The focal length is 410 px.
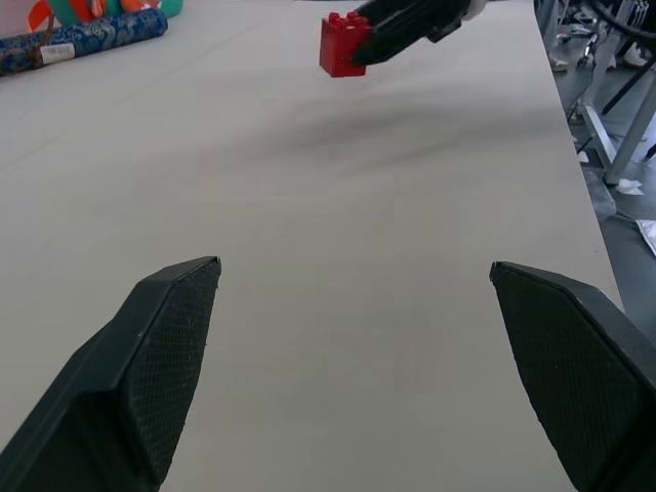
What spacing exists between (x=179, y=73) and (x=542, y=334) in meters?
0.51

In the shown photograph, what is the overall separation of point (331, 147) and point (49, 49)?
0.44 metres

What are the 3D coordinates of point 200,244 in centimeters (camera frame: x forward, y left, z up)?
(22.1, 7.0, 0.2)

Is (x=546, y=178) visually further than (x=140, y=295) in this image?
Yes

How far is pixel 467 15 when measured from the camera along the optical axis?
0.28 metres

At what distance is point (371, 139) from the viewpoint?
30.3 cm

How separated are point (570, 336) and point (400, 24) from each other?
0.26 metres

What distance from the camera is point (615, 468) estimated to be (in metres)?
0.06

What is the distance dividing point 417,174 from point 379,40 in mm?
97

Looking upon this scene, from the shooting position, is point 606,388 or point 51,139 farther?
point 51,139

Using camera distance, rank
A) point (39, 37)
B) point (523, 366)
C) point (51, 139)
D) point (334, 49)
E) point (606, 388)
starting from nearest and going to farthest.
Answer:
point (606, 388)
point (523, 366)
point (334, 49)
point (51, 139)
point (39, 37)

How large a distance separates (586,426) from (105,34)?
66.6 centimetres

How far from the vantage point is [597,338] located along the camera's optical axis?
0.06 metres

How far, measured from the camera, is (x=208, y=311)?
0.09m

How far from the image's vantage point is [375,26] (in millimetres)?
272

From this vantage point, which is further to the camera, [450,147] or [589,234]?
[450,147]

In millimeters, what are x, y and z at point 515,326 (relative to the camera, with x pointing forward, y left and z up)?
(90, -42, -18)

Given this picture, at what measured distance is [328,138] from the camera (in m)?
0.31

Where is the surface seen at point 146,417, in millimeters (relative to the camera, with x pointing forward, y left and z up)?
(62, 28, -26)

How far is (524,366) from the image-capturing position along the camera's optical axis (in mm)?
86

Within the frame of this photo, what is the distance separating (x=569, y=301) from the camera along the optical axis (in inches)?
2.80

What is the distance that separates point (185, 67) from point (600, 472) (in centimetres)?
55.3

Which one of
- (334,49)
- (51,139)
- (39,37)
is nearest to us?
(334,49)
